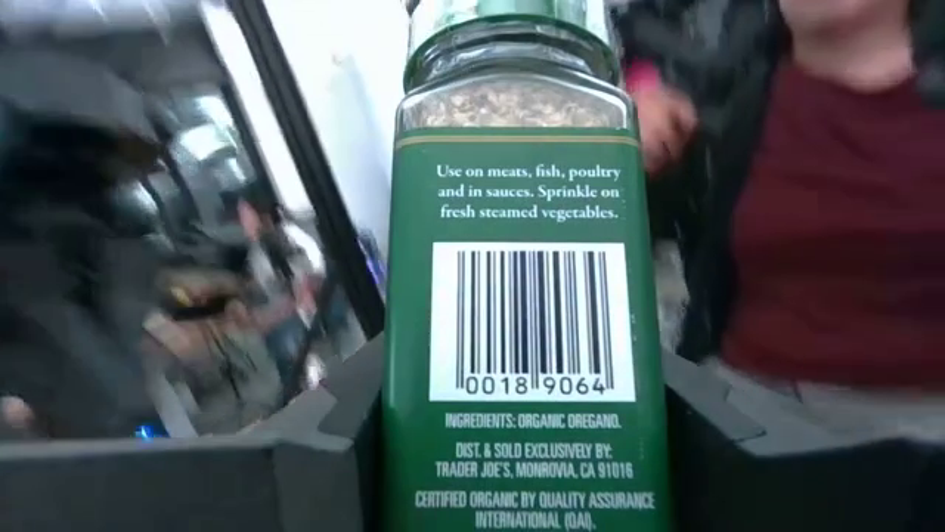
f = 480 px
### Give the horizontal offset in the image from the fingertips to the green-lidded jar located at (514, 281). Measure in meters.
0.004 to the left

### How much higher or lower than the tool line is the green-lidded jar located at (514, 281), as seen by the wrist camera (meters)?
0.030 up

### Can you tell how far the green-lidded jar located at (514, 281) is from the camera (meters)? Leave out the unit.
0.069

